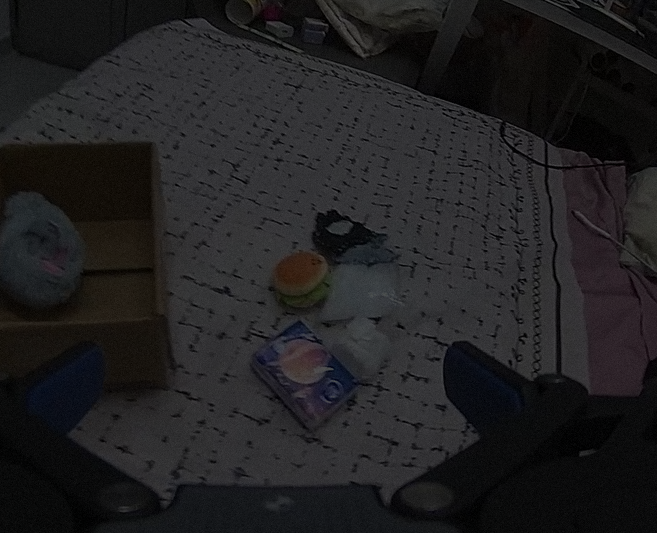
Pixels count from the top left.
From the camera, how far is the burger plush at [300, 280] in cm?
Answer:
44.7 centimeters or so.
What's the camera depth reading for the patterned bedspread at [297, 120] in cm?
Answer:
Around 68.3 centimeters.
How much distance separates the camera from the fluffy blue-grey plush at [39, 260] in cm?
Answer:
The depth is 37.7 centimeters.
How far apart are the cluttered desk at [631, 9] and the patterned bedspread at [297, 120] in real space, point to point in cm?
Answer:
About 82.3 centimeters apart.
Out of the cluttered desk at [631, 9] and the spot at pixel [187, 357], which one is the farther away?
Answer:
I think the cluttered desk at [631, 9].
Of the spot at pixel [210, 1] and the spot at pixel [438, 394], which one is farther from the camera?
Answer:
The spot at pixel [210, 1] is more distant.
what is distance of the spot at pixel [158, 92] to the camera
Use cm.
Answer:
About 65.6 centimeters.
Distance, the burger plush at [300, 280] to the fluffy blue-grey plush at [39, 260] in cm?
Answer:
approx 22.3 centimeters
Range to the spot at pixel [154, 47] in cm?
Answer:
It's about 74.4 centimeters away.
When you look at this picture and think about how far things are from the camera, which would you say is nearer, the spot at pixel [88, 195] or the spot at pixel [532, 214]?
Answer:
The spot at pixel [88, 195], by the look of it.
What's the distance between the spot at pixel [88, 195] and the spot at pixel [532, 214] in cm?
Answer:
They're about 54.2 centimeters apart.
